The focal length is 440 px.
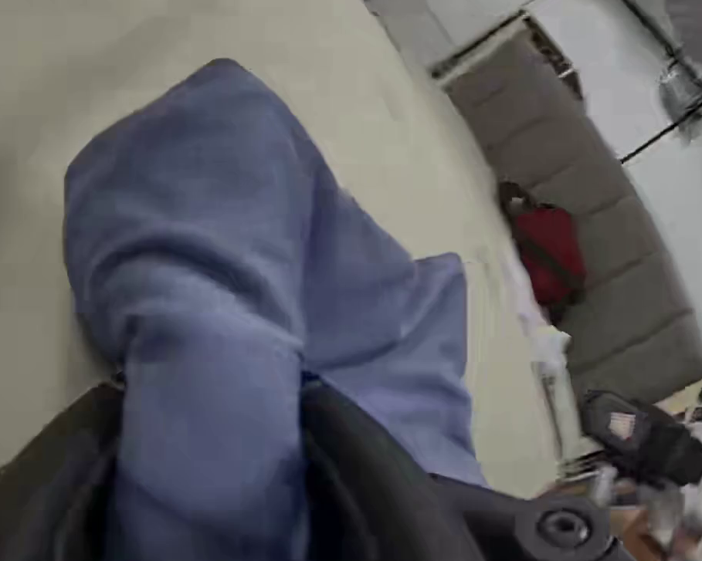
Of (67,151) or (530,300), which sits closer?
(67,151)

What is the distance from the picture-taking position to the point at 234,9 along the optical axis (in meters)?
0.283

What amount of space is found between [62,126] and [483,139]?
1303 millimetres

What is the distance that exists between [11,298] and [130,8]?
169 millimetres

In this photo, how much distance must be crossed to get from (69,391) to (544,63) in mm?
1457

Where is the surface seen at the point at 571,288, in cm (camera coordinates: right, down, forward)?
(51.8, 4.4, 98.2)

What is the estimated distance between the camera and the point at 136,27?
0.563 feet

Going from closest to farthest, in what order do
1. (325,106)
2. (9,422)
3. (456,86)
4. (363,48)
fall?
(9,422), (325,106), (363,48), (456,86)

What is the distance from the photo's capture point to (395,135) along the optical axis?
1.691 ft

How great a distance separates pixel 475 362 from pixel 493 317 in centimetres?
15.6

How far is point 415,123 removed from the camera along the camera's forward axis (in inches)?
26.21

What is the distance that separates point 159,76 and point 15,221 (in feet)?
0.376

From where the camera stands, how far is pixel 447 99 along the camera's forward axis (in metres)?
1.310

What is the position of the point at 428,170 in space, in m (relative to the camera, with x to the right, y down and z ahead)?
(0.107, -0.141, 0.582)

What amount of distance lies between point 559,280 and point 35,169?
104.6cm

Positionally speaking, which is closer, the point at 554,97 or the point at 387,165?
the point at 387,165

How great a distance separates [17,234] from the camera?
97 mm

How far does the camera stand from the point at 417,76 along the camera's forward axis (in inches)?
39.46

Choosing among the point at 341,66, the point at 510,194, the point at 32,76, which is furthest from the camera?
the point at 510,194

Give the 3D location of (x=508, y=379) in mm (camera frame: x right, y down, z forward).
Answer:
(198, 127, 535)

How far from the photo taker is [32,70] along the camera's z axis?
11.2 cm

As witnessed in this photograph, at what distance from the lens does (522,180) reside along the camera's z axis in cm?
117.7

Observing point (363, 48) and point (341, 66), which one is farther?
point (363, 48)
